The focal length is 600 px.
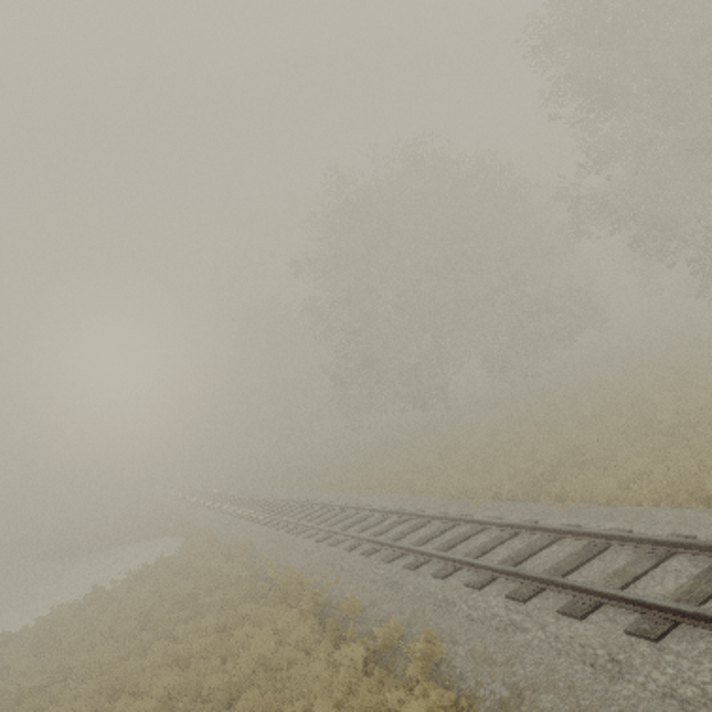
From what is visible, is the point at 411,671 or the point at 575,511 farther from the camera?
the point at 575,511

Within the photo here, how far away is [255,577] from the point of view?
18.8 meters

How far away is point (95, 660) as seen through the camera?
1559 cm

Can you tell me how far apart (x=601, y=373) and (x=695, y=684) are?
27.5 m

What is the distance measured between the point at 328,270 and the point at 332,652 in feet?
97.2

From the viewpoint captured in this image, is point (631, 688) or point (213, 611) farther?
point (213, 611)

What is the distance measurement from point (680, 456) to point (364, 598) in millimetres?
8105

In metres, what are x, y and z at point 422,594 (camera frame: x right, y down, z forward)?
(1.25, 4.52, 11.47)

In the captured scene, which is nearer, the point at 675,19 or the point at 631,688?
the point at 631,688

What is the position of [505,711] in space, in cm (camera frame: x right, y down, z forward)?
(183, 436, 745)

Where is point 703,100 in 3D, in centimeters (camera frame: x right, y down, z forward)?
(1097, -806, 1924)

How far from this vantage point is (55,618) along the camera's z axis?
78.0 ft

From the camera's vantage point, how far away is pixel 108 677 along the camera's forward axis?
1424 cm

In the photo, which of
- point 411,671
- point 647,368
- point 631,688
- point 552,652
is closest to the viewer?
point 631,688

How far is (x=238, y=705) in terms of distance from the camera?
10.1 meters

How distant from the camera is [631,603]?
26.0 ft

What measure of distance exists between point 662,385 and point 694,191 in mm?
9233

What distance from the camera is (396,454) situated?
105 ft

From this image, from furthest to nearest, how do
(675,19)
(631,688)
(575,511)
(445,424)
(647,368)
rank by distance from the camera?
(445,424), (647,368), (675,19), (575,511), (631,688)
